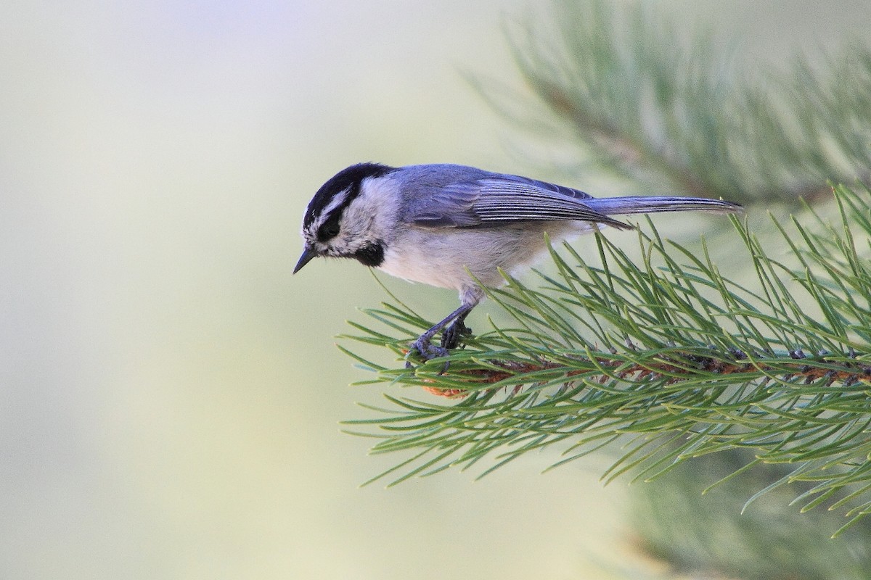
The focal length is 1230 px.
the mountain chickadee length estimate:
5 inches
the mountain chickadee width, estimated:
2 inches
